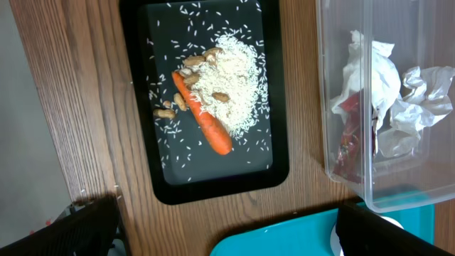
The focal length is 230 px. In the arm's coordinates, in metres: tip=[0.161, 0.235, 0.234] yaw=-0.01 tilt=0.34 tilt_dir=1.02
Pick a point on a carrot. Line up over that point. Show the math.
Carrot: at (217, 136)
Going straight down, the gripper lands at: (197, 125)
Gap right in the picture ~ 0.026 m
Gap up in the picture ~ -0.012 m
Picture right, in the arm's axes = (cos(yaw), sin(yaw)) = (cos(-0.01), sin(-0.01)) = (1.000, -0.010)
Picture up, in the arm's axes = (-sin(yaw), cos(yaw)) = (0.010, 1.000)
Move = gap right * picture right + gap up * picture up = 0.026 * (1.000, -0.010) + (-0.012) * (0.010, 1.000) = (0.026, -0.012) m
Goal = tip + move = (0.161, 0.235) + (0.026, -0.012) = (0.187, 0.223) m
Length of the move = sqrt(0.026**2 + (-0.012)**2) = 0.029 m
Already lined up (within 0.02 m)? 0.029 >= 0.02, so no
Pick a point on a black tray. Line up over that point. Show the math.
Black tray: at (215, 175)
Going straight down, the gripper lands at: (197, 125)
Gap right in the picture ~ 0.027 m
Gap up in the picture ~ -0.076 m
Picture right, in the arm's axes = (cos(yaw), sin(yaw)) = (cos(-0.01), sin(-0.01)) = (1.000, -0.010)
Picture up, in the arm's axes = (-sin(yaw), cos(yaw)) = (0.010, 1.000)
Move = gap right * picture right + gap up * picture up = 0.027 * (1.000, -0.010) + (-0.076) * (0.010, 1.000) = (0.026, -0.076) m
Goal = tip + move = (0.161, 0.235) + (0.026, -0.076) = (0.187, 0.159) m
Length of the move = sqrt(0.026**2 + (-0.076)**2) = 0.080 m
Already lined up (within 0.02 m)? 0.080 >= 0.02, so no
